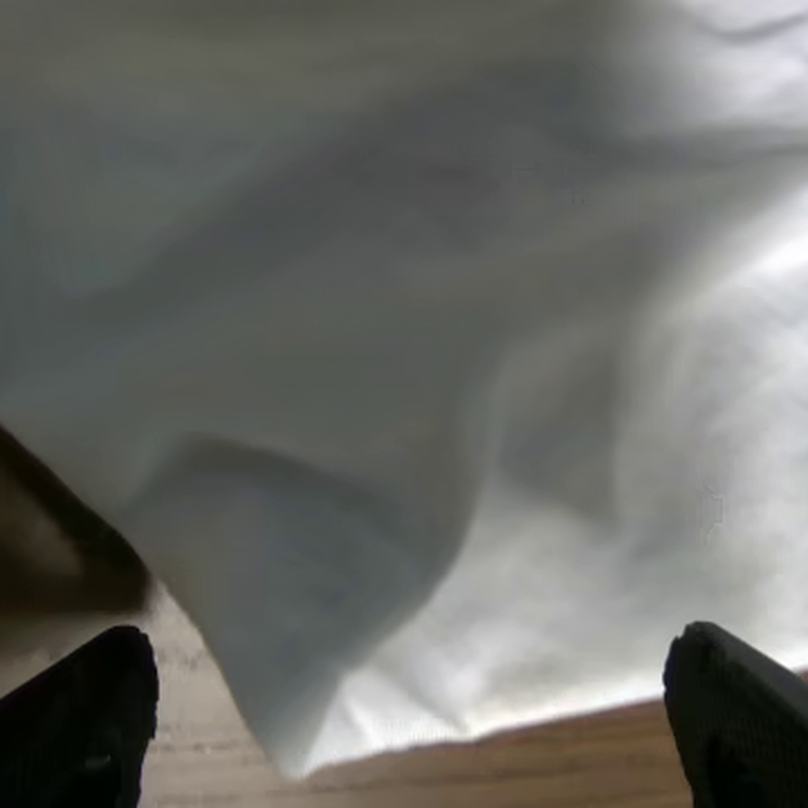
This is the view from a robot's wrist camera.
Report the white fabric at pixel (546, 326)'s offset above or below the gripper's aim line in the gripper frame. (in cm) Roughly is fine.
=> The up/down move of the end effector in its own frame that lines it up with the white fabric at pixel (546, 326) is 4 centimetres up.
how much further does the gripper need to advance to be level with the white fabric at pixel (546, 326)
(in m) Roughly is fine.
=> Still 0.03 metres.
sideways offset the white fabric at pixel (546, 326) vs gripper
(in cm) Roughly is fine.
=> 2 centimetres to the right to line up with the white fabric at pixel (546, 326).
